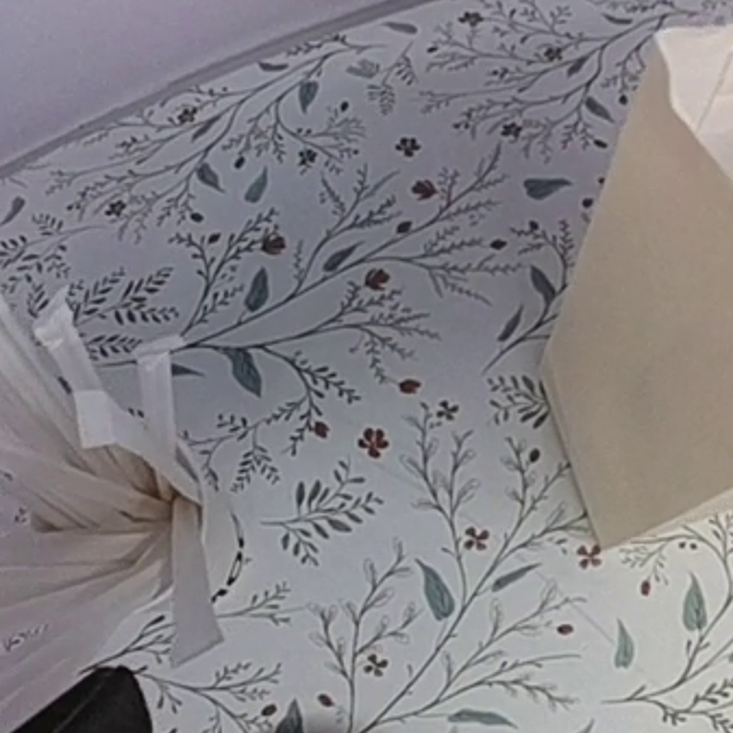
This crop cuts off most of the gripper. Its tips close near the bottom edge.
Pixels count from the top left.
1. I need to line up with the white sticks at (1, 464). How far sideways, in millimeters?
Left by 174 millimeters
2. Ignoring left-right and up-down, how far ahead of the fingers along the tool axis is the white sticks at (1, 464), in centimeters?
Approximately 14 centimeters
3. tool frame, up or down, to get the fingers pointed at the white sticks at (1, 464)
Down
